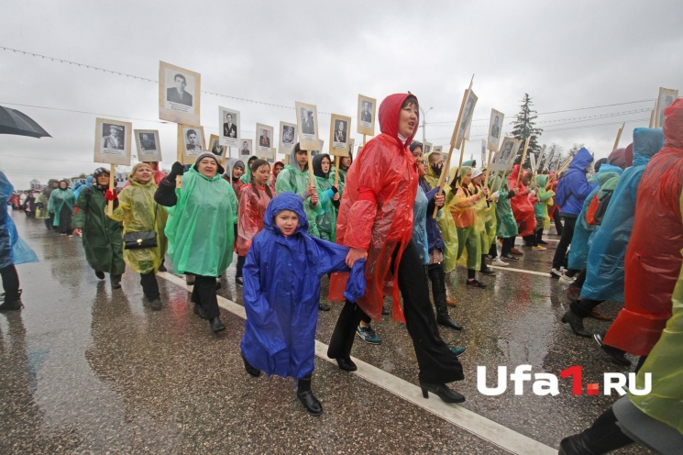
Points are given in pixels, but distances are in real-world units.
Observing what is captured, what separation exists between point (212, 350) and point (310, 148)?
2.35m

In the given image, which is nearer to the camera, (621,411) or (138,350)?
(621,411)

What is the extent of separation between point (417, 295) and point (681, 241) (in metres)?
1.51

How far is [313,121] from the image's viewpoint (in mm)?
3994

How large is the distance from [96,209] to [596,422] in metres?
5.85

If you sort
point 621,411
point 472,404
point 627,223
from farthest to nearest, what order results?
point 627,223
point 472,404
point 621,411

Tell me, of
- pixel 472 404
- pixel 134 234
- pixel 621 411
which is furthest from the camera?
pixel 134 234

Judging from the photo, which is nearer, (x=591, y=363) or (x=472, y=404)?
(x=472, y=404)

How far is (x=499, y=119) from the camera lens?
4.72m

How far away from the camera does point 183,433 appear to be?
1.91m

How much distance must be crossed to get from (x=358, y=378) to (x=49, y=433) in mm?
1853

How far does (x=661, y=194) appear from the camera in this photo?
1.99m

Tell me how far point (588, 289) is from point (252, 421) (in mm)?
2827

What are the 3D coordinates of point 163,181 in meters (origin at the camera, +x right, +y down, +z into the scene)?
(-1.72, -0.45, 3.28)

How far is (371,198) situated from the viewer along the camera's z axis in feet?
6.88

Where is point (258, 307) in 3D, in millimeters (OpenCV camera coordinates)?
(-497, 478, 2016)

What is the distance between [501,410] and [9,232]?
5352 millimetres

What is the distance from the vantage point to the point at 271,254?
2193 millimetres

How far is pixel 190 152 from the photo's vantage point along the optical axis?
4.61 meters

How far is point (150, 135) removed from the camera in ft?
16.3

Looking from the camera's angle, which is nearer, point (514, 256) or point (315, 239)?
point (315, 239)

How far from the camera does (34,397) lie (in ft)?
7.48

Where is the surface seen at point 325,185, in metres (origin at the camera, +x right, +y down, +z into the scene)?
(-0.22, -0.59, 4.75)
